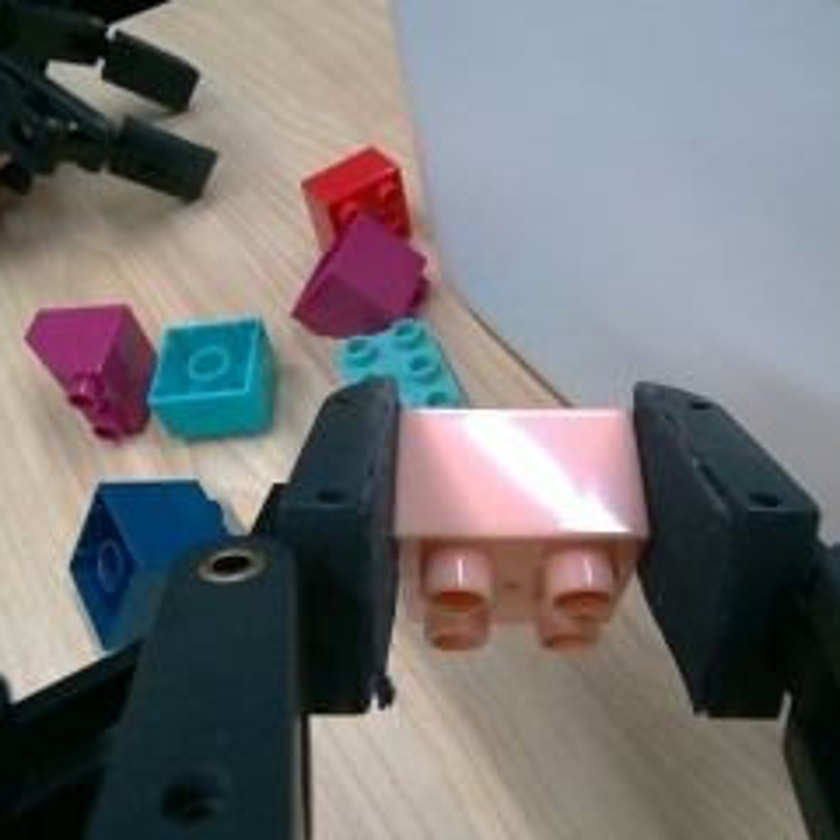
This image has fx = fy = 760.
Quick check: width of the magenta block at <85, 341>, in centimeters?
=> 3.2 cm
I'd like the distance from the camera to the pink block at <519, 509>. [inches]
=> 3.8 in
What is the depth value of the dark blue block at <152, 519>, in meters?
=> 0.197 m
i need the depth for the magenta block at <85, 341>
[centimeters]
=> 23.5 cm
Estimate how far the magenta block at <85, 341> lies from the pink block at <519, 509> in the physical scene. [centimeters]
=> 18.8 cm
